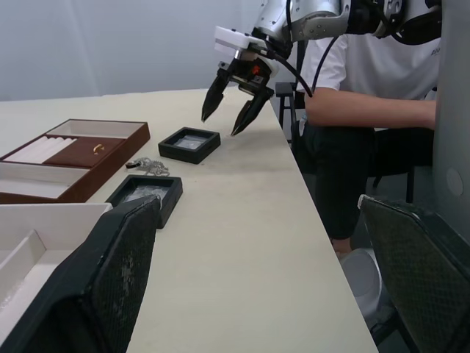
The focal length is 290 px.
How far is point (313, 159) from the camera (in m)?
0.85
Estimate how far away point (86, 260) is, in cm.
6.1
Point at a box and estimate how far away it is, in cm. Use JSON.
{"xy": [189, 145], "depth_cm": 44.0}
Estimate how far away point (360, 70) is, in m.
0.73
